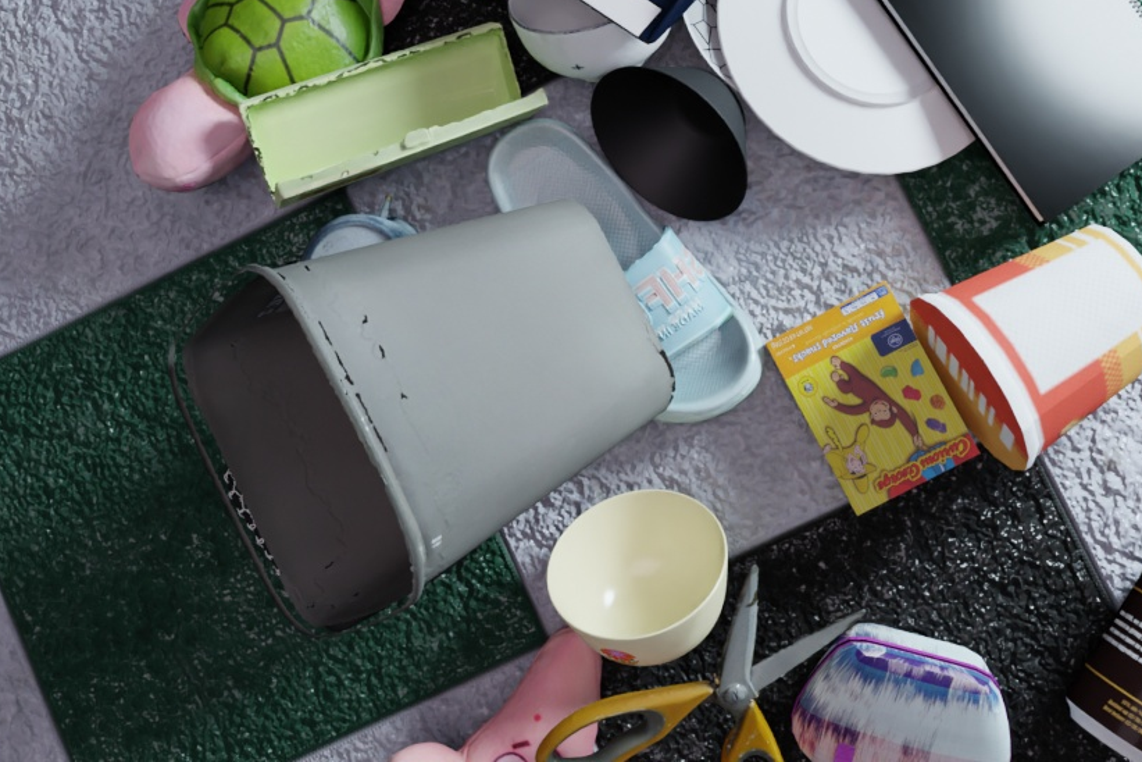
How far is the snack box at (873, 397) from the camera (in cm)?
84.6
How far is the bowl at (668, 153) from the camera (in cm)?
85.4
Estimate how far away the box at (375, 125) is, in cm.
84.9
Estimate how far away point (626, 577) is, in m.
0.796
